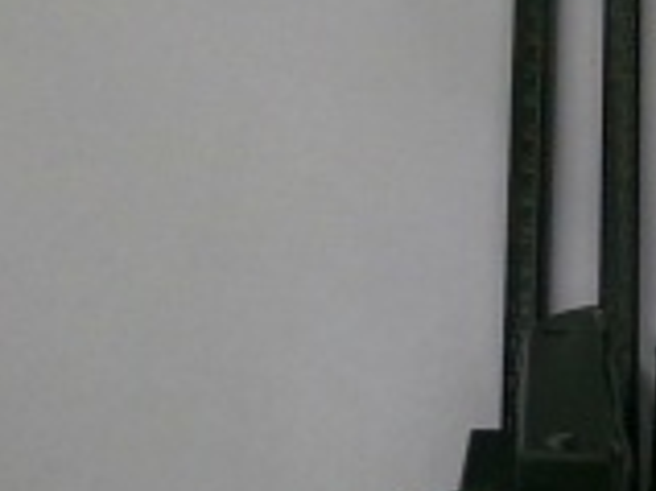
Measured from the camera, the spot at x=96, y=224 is 13.9 centimeters away.
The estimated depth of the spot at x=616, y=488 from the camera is 6.9 centimeters.
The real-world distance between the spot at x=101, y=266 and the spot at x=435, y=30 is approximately 5.8 centimeters.
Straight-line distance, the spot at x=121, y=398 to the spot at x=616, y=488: 7.6 centimeters.
